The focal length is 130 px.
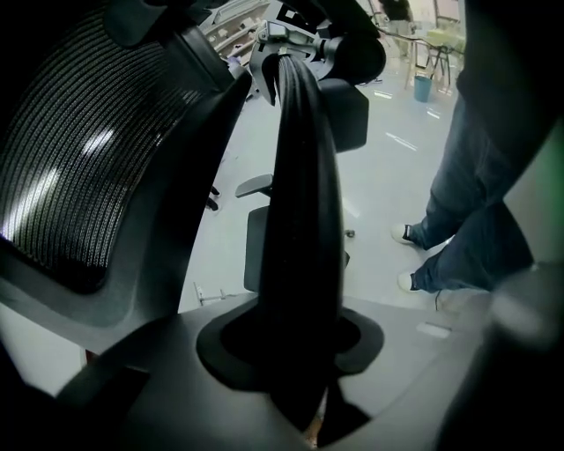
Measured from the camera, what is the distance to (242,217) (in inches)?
61.82

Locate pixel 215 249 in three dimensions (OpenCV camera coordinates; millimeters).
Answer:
(-916, 327, 1647)

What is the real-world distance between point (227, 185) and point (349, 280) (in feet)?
6.853

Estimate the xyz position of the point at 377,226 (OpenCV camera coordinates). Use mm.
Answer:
(688, 12, 867)

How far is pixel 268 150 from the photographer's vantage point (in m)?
1.790

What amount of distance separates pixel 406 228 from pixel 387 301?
51.3cm

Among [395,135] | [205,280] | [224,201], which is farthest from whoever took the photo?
[224,201]

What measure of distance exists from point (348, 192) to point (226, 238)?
1.448 meters

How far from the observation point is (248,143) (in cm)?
217.2

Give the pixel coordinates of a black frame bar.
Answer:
(304, 221)

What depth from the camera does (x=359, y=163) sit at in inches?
41.95

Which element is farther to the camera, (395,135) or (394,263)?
(395,135)

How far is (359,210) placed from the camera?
0.964 m

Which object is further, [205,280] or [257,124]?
[257,124]

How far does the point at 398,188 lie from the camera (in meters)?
0.843

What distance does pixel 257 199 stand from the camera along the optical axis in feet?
5.029

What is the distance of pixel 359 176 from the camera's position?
1.032m

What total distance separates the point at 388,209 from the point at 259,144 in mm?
2042
